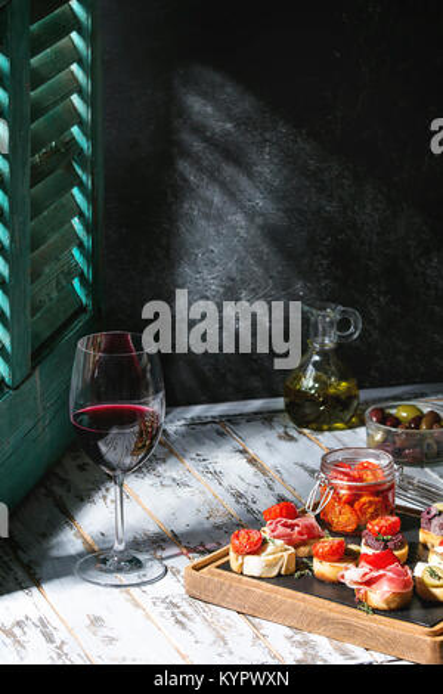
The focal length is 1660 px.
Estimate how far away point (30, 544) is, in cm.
150.1
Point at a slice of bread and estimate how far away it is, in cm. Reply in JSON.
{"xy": [265, 561], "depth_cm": 137.7}
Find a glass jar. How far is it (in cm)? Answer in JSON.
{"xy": [358, 488], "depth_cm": 148.2}
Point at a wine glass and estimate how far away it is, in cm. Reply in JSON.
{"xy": [117, 436], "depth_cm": 137.4}
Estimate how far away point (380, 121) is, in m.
1.921
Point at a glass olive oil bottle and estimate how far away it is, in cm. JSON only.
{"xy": [324, 372], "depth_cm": 182.8}
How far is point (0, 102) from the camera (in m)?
1.498
